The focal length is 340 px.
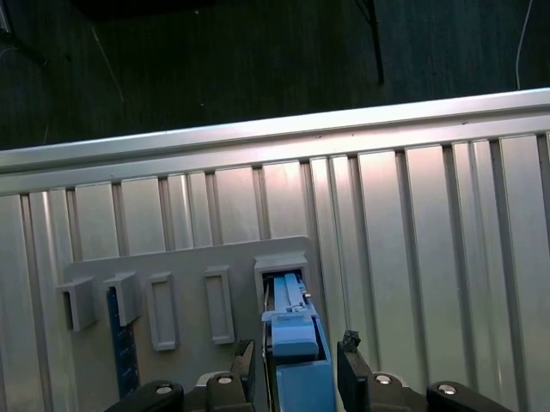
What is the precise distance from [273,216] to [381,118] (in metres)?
0.121

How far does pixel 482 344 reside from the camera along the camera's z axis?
0.280 meters

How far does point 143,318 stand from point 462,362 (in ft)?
0.873

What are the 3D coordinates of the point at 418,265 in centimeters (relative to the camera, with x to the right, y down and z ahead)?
(11.9, 4.6, 28.1)

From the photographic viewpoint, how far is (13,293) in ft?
0.923

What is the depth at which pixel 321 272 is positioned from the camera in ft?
0.922

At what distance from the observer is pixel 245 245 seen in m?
0.273

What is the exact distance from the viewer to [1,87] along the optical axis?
3.643 ft

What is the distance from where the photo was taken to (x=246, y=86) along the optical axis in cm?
110.2

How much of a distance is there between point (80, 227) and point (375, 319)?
0.843 ft

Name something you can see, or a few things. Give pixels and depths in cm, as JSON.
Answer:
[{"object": "blue carrier", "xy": [296, 342], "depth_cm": 12.4}]

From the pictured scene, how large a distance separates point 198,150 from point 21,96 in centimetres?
118.3

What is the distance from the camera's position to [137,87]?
110.7 cm

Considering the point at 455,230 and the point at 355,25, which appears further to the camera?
the point at 355,25

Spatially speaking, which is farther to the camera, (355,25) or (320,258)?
(355,25)

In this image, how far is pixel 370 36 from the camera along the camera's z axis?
3.607 feet

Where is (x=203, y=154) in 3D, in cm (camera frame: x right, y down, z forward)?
(-5.9, -4.6, 28.0)
